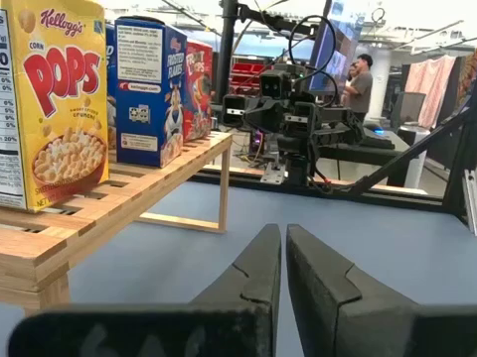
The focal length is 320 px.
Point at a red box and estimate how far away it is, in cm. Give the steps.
Position in the image: (197, 110)
Endpoints: (196, 138), (198, 42)
Apparent size = sqrt((198 - 196)**2 + (138 - 42)**2) = 96 px
Physical size ~ 11.3 cm
Depth = focal length * physical size / apparent size = 320 * 11.3 / 96 = 37.7 cm
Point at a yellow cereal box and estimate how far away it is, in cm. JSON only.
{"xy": [27, 44], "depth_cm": 15.5}
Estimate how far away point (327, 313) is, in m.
0.063
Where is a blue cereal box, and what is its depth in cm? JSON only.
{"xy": [150, 43], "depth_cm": 25.3}
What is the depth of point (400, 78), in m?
4.944
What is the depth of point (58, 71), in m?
0.177
